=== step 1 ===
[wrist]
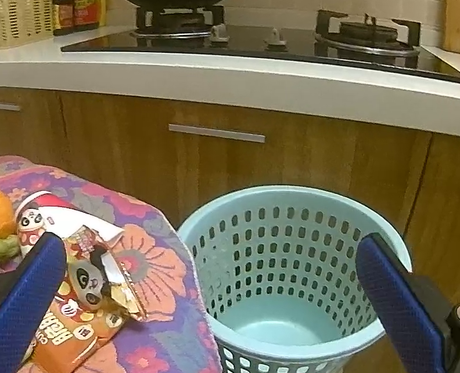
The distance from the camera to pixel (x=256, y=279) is 553 mm.
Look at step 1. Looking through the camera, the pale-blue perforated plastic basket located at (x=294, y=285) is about 555 mm away.
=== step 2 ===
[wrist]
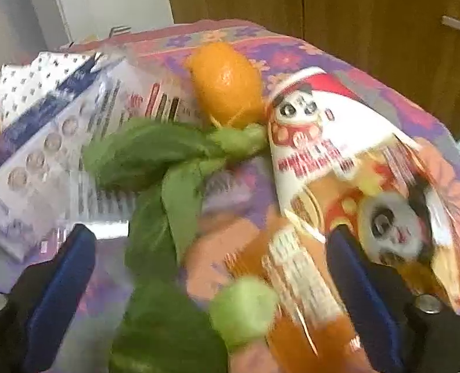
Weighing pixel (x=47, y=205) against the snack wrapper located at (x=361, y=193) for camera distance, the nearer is the snack wrapper located at (x=361, y=193).
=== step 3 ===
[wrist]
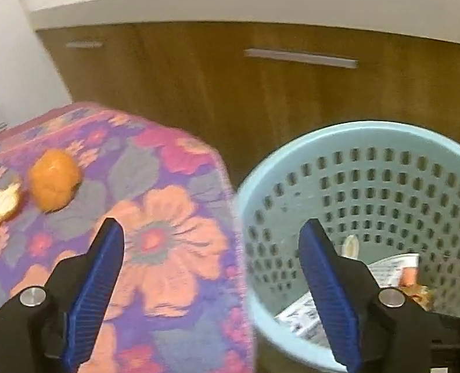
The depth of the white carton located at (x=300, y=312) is 361 mm.
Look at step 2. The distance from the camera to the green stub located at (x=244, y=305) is 144 mm.
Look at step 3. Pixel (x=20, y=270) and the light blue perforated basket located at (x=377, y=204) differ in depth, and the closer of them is pixel (x=20, y=270).
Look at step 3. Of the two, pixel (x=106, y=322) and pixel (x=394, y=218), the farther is pixel (x=394, y=218).
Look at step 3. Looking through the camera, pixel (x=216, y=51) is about 470 mm away.
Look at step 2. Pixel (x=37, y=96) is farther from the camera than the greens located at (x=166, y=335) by 85 mm.
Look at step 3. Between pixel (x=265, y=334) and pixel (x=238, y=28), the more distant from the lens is pixel (x=238, y=28).
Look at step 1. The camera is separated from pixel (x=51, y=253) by 101 mm.
